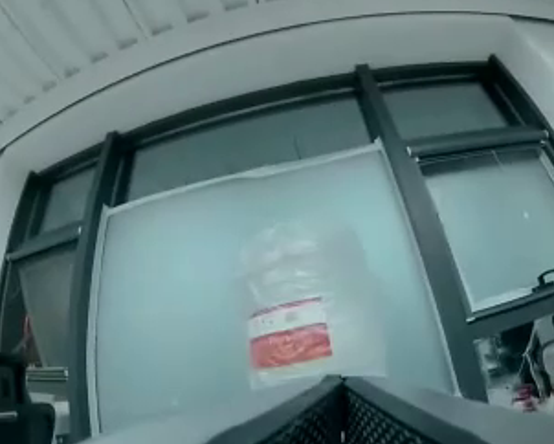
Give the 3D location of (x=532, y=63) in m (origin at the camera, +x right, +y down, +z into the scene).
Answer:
(1.379, -0.961, 1.043)

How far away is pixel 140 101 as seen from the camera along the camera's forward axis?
1632 mm

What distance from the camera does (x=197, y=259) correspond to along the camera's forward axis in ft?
4.187

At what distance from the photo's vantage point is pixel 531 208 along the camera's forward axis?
969mm

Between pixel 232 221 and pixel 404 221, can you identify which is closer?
pixel 404 221

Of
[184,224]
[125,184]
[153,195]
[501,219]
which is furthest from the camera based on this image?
[125,184]

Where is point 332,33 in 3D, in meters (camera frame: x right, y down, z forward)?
(0.265, -1.041, 1.358)

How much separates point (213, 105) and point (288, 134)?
20.32 inches

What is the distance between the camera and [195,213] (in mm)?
1395

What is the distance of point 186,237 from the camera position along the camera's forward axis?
52.94 inches

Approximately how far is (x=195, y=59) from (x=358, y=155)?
104.5 centimetres

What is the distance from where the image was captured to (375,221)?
1.148m

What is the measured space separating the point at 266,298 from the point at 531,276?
115.1 cm

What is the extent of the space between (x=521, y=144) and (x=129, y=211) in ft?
7.022

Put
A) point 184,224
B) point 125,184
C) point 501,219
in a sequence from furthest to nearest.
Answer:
point 125,184, point 184,224, point 501,219

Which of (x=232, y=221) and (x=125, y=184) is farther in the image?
(x=125, y=184)

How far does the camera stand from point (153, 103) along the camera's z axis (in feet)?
5.434

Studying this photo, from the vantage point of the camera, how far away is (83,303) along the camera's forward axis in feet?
4.139

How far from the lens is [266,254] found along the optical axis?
0.463m

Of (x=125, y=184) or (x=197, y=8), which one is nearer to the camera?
(x=197, y=8)

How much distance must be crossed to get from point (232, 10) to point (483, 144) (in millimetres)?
1559

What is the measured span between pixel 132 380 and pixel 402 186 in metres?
1.472

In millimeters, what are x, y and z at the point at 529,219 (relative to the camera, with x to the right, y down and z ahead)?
(1152, -37, 952)
